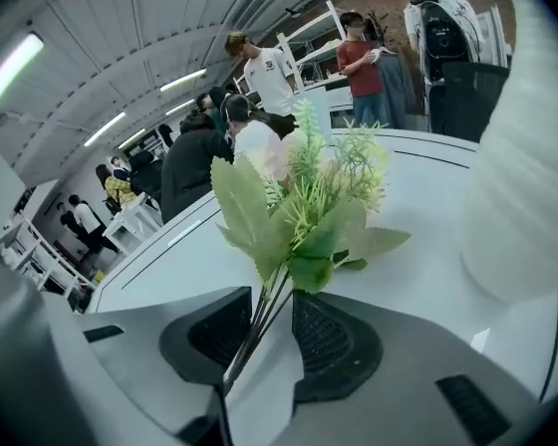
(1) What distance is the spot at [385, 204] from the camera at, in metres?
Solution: 0.146 m
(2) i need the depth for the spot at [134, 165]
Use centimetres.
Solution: 115.0 cm
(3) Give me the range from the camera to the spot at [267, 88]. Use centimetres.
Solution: 110.0 cm
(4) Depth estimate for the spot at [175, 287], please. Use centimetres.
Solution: 16.3 cm
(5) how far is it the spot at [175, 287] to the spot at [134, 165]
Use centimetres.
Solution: 185.9 cm
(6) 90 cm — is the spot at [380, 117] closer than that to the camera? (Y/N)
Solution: N
